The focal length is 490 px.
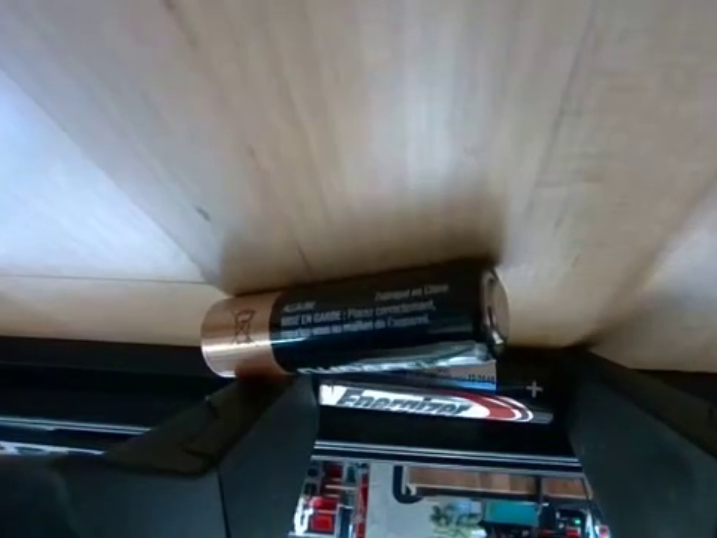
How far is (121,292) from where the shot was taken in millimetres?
86

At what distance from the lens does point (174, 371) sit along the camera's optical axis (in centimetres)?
11.7

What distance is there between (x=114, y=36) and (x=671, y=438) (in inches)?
3.11

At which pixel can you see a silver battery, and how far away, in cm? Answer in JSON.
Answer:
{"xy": [429, 402], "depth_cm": 9.6}

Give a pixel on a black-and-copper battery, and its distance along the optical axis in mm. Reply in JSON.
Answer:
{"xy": [348, 320], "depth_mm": 69}

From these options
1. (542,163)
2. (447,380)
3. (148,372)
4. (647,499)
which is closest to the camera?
(542,163)

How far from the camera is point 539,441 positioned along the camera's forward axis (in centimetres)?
10.4

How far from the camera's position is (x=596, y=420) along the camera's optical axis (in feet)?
0.28

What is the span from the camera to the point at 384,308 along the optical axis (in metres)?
0.07

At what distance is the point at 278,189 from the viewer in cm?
5.1

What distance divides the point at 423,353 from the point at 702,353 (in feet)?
0.20

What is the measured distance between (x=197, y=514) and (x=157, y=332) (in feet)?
0.21

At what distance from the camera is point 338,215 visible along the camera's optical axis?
5.5 centimetres

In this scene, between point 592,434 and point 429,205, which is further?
point 592,434

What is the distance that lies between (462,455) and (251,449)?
0.192ft

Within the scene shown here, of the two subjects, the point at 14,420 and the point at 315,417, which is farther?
the point at 14,420

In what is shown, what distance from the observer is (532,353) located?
9.6cm

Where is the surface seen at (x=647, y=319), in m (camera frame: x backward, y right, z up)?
(-0.073, 0.046, -0.008)

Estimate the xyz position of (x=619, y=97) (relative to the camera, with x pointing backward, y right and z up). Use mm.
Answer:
(-34, 19, 13)
